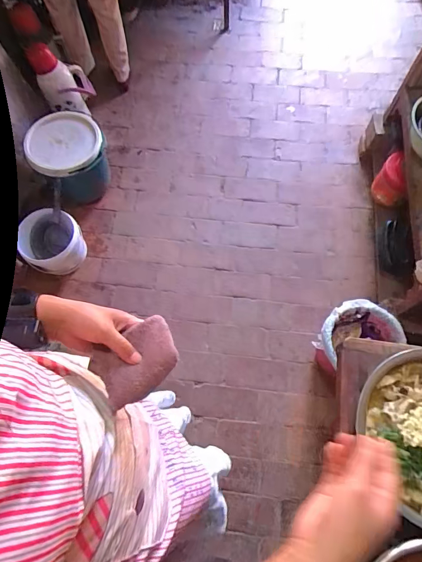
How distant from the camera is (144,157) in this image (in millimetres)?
1790

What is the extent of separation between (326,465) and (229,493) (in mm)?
1030

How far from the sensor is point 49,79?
1583mm

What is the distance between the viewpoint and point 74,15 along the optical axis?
165.1cm

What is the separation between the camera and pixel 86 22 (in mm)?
1748

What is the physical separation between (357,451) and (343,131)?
181.3 cm

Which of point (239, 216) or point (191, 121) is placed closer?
point (239, 216)

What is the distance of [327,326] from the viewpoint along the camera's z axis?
4.037 ft

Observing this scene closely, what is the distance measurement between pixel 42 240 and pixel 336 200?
1.33 m

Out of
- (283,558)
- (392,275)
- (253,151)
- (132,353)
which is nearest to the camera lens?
(283,558)

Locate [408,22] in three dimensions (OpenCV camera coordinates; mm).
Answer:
(1164, -1530, 2178)

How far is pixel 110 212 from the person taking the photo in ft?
5.59

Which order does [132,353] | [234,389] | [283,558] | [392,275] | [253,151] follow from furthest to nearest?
[253,151] → [392,275] → [234,389] → [132,353] → [283,558]

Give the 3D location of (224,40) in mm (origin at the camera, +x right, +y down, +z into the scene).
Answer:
(77, -1350, 2074)

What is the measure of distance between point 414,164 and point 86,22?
160.0 cm

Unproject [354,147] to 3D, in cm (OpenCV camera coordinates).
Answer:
(69.4, -64.8, 178.8)

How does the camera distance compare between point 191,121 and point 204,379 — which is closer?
point 204,379

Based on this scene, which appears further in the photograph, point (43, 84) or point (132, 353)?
point (43, 84)

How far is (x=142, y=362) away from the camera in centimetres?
46.6

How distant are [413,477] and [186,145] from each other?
1.63 m

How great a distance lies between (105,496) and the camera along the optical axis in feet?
1.38

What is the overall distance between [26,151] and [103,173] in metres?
0.38

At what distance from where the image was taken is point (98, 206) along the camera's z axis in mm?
1711
